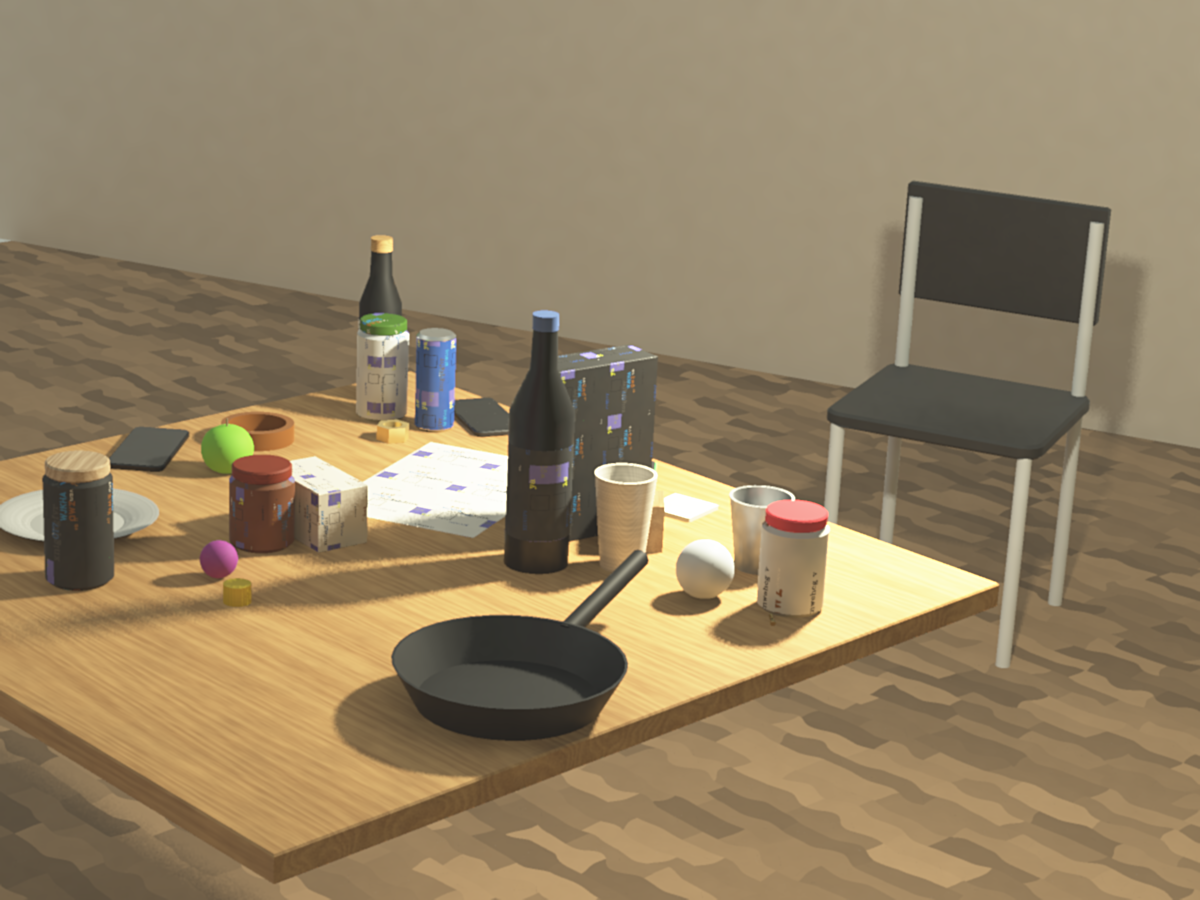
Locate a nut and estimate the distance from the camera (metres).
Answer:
(392, 431), 3.245 metres

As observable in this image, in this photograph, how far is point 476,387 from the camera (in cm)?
641.8

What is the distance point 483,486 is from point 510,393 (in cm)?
328.5

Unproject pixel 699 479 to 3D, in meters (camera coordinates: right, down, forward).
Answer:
(0.129, 0.038, 3.169)

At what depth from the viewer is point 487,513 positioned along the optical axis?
3008mm

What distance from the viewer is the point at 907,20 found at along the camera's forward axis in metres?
6.236

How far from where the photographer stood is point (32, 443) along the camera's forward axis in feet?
19.095

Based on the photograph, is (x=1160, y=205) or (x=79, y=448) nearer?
(x=79, y=448)

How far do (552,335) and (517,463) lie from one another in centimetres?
15.3

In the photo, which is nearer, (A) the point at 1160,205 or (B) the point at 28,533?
(B) the point at 28,533

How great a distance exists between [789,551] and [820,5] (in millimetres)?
3856

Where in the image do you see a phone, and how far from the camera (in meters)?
[482,416], 3.354 meters

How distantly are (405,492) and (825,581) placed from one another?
60.2 cm

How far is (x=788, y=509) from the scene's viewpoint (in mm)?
2726

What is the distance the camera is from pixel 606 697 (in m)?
2.421

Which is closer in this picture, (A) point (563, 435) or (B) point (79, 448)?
(A) point (563, 435)

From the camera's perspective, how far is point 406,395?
3.343 meters

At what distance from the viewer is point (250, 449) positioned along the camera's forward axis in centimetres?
309.2

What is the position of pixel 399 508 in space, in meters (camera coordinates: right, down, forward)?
(-0.247, 0.072, 3.011)
